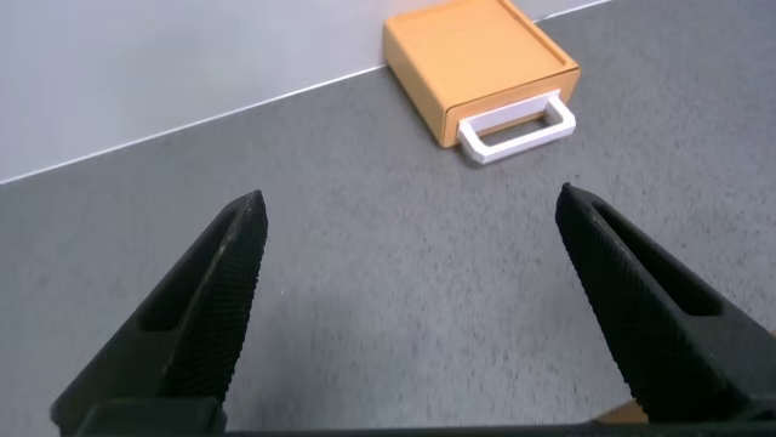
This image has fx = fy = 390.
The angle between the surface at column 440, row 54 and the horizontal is 0 deg.
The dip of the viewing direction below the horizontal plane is 58 deg.
